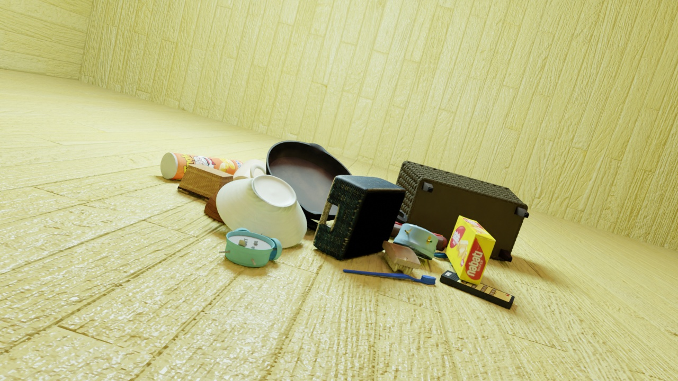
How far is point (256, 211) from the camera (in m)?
0.849
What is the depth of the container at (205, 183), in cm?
105.2
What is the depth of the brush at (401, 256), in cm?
92.8
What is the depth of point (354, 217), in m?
0.907
